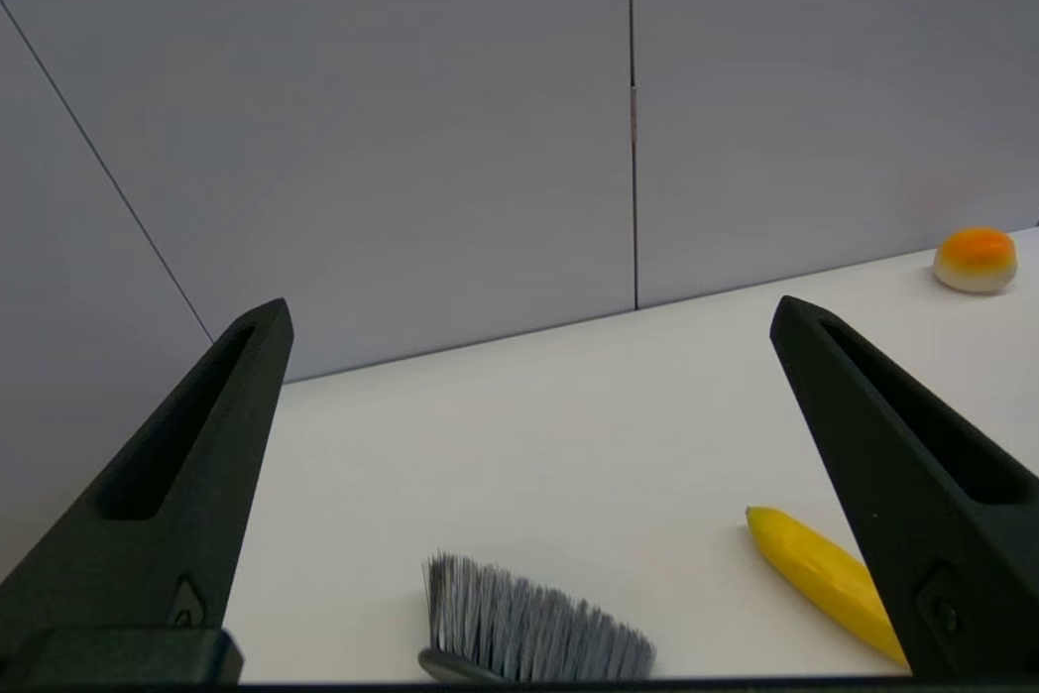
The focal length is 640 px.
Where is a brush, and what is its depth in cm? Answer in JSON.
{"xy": [516, 635], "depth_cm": 37.7}
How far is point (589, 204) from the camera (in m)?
0.553
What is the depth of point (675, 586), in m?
0.428
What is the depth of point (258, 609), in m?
0.468
